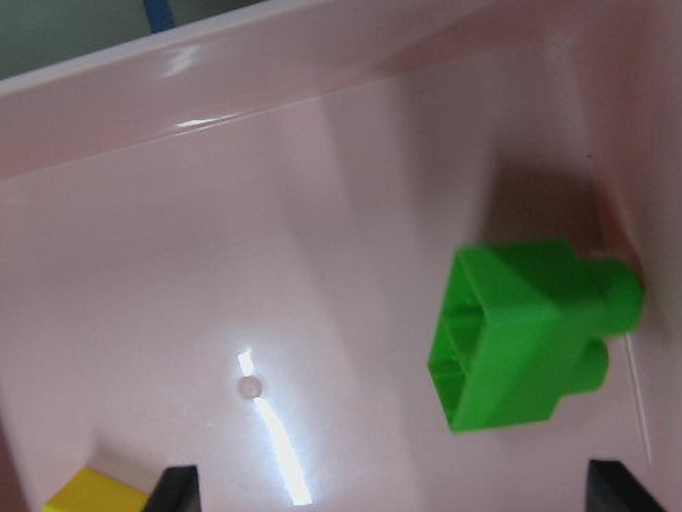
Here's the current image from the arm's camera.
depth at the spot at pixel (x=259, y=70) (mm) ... 192
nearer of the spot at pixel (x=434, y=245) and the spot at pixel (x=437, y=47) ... spot at pixel (x=437, y=47)
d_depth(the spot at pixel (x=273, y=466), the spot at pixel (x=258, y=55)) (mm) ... 103
